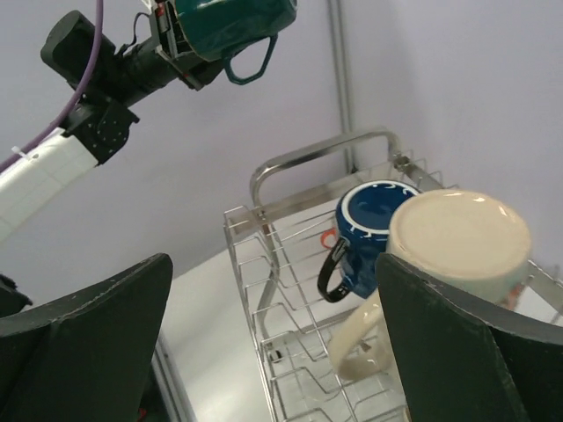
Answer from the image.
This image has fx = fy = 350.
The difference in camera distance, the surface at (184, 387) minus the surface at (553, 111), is 12.3 centimeters.
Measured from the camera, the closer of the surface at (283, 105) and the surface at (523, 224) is the surface at (523, 224).
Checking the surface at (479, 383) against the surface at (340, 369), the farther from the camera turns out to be the surface at (340, 369).
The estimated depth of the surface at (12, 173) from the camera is 37.4 centimeters.
